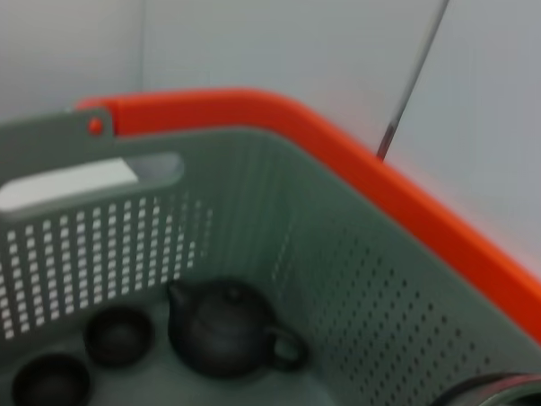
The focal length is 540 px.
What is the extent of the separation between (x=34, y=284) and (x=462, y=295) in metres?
0.25

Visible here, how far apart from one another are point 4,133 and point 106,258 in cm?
11.8

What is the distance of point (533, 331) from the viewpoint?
0.27 meters

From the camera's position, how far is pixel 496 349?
290 mm

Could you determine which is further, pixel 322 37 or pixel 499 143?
pixel 322 37

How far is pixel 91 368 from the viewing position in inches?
15.26

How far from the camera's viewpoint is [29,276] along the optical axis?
0.33 metres

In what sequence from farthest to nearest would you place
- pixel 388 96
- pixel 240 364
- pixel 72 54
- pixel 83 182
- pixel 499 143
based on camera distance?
pixel 72 54 → pixel 83 182 → pixel 240 364 → pixel 388 96 → pixel 499 143

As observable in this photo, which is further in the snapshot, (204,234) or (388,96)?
(204,234)

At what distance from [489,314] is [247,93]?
0.20 metres

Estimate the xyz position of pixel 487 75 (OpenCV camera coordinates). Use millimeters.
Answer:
(109, -64, 277)

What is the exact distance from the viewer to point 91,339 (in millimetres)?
386

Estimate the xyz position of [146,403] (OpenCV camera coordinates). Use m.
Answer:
(-0.086, 0.140, 0.380)

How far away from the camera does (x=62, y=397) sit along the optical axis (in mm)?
368

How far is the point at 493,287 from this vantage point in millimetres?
285

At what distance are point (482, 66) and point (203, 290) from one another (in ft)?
0.81

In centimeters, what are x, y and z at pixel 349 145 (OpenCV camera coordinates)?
(5.0, -3.6, 34.1)

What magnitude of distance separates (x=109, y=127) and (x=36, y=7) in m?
0.39

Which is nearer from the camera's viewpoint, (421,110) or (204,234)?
(421,110)

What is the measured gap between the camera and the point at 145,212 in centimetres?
35.9

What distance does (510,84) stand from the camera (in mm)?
267

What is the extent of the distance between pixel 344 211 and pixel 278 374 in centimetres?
15.1

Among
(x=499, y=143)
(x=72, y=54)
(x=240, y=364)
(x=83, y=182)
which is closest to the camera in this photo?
(x=499, y=143)
